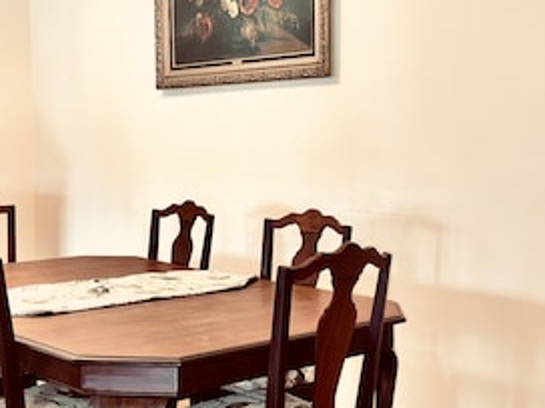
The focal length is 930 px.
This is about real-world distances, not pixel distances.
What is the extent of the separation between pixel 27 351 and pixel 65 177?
3.06 m

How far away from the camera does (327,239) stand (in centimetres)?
366

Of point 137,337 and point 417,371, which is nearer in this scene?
point 137,337

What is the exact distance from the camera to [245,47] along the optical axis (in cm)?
401

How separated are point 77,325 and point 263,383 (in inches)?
26.0

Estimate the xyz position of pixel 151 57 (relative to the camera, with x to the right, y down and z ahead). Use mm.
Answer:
(-599, -728, 4573)

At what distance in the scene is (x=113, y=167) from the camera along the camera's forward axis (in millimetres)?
4855

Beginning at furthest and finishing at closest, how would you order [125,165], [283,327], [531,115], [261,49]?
[125,165] > [261,49] > [531,115] > [283,327]

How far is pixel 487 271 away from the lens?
320cm

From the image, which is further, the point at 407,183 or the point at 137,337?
the point at 407,183

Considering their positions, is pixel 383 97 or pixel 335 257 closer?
pixel 335 257

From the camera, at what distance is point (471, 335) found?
10.7 ft

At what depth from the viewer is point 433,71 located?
333 centimetres

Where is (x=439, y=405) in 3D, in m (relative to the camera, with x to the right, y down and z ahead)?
(0.60, 0.72, 3.40)

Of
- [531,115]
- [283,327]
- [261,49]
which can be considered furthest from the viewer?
[261,49]

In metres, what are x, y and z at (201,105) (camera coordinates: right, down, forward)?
(-0.33, -0.46, 4.30)

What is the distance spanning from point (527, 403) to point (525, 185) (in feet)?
2.36

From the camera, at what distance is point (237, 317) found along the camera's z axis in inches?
97.1

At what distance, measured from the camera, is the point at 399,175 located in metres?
3.47

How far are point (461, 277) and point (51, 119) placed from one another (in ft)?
9.46

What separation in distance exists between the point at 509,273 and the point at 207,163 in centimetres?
164

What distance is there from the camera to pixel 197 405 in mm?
2447

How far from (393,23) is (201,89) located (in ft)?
3.76
